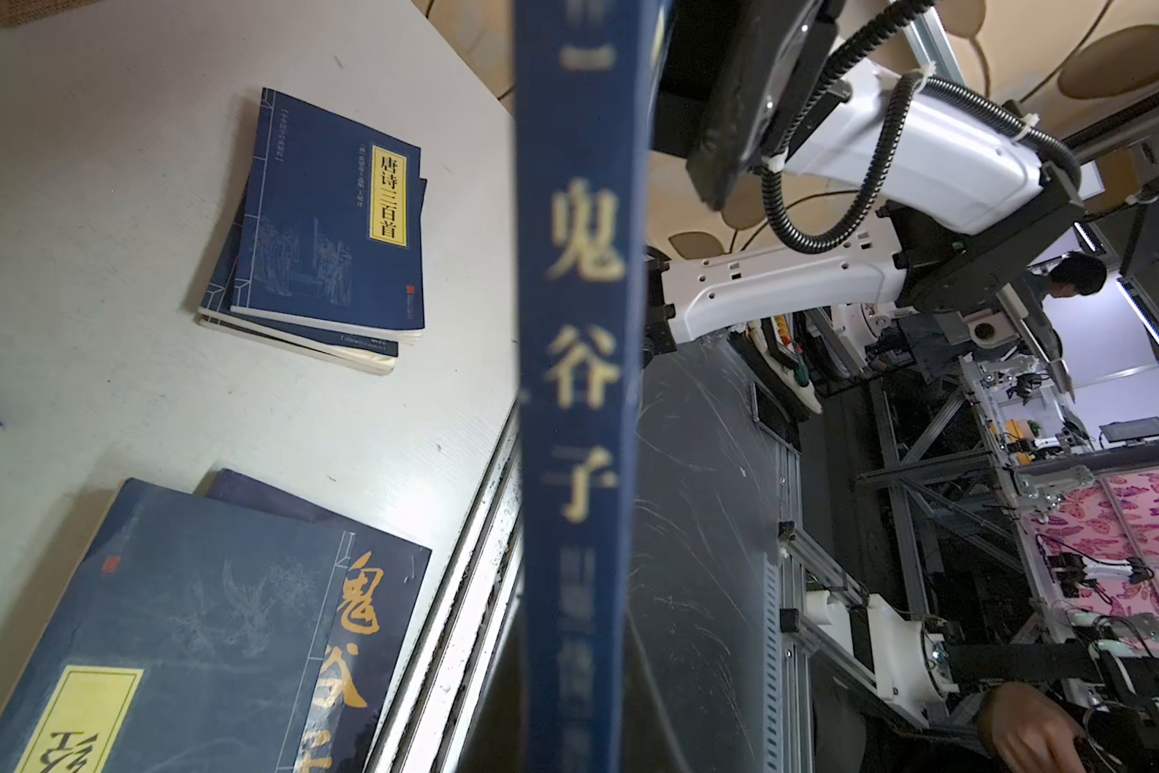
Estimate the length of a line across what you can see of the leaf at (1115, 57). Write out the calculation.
True size ≈ 6.4 cm
Endpoints: (1106, 36), (1131, 90)
Size in the image = √((1131 − 1106)² + (90 − 36)²) = 60 px
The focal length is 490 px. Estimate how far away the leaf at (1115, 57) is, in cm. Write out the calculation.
Depth = focal length × true size ÷ size in the image = 490 × 6.4 ÷ 60 = 52.3 cm
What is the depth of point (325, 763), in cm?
27.9
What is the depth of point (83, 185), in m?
0.30
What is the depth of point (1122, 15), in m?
0.48
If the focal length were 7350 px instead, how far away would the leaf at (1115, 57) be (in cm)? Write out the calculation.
Depth = focal length × true size ÷ size in the image = 7350 × 6.4 ÷ 60 = 784.0 cm
